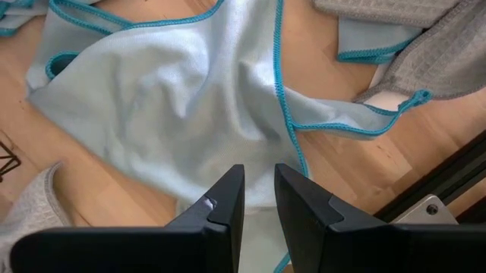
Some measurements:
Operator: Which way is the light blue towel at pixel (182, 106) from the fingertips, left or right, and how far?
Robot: left by 5.7 cm
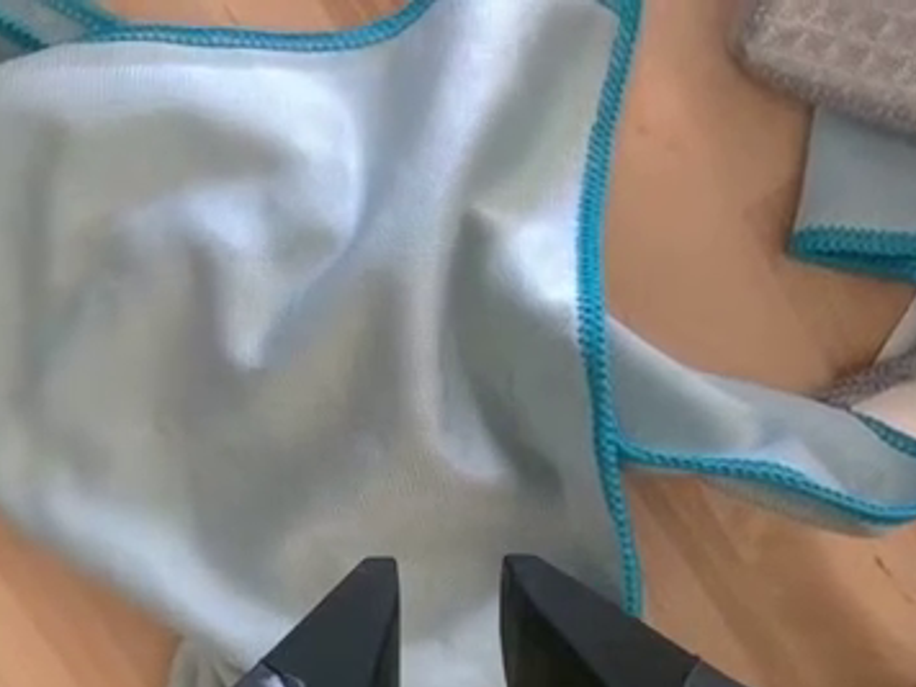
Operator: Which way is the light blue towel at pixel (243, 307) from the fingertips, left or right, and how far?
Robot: left by 4.4 cm
